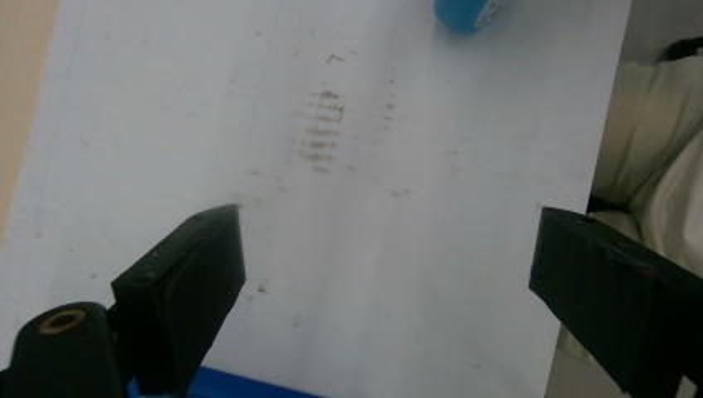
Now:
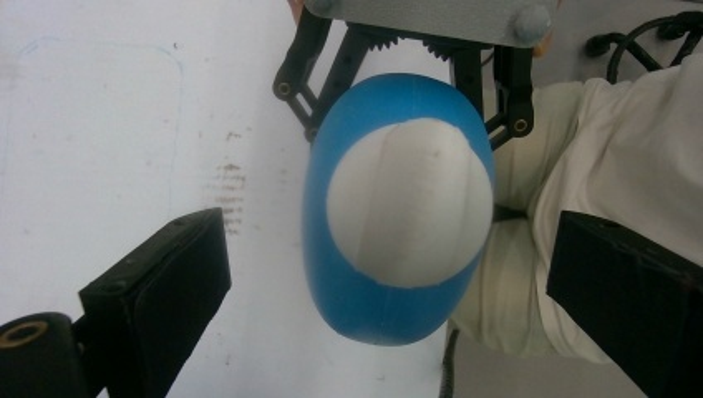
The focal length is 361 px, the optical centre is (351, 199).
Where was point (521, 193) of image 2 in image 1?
[630, 179]
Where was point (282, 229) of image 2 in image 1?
[380, 174]
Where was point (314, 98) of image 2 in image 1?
moved
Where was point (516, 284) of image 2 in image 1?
hidden
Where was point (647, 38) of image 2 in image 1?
out of view
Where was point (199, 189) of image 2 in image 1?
[288, 117]
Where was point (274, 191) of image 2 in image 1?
[376, 128]
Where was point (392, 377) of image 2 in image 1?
[491, 365]
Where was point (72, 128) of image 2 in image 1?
[150, 32]
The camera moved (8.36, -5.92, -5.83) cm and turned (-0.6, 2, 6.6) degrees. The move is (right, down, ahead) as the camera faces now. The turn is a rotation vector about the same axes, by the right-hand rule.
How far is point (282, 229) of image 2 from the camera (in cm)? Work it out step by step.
Match in image 1: (380, 174)
Lens distortion: small
Corrected for the turn = (380, 174) rotated by (0.6, -2, -6.6) degrees = (364, 168)
Disparity in x = 364 - 282 = 82 px
Pixels from centre = 364 - 351 = 13 px
Depth = (focal length * move right - pixels from centre * move ahead) / disparity = (361 * 8.36 - 13 * (-5.83)) / 82 = (3017.96 - (-75.79)) / 82 = 3093.75 / 82 = 37.7 cm
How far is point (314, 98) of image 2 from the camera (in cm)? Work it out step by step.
Match in image 1: it moved, so can't triangulate
Estimated depth ~ 15.9 cm
